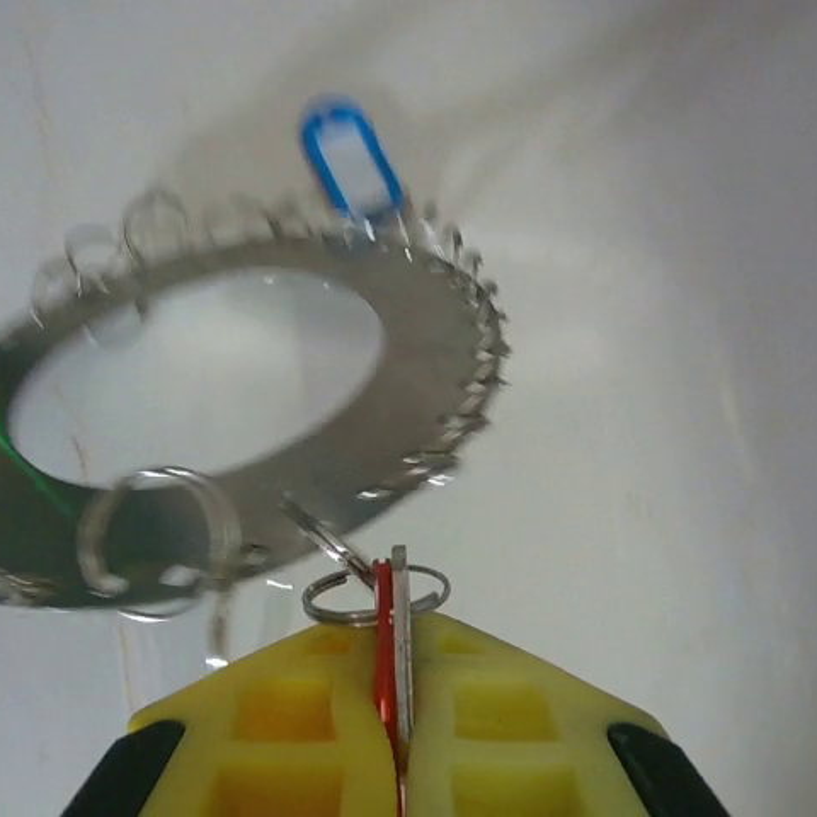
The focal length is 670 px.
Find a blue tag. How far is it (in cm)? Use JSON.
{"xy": [342, 148], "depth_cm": 21.9}
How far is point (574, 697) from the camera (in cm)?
6.9
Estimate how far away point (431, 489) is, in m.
0.193
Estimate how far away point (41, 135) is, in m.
0.227
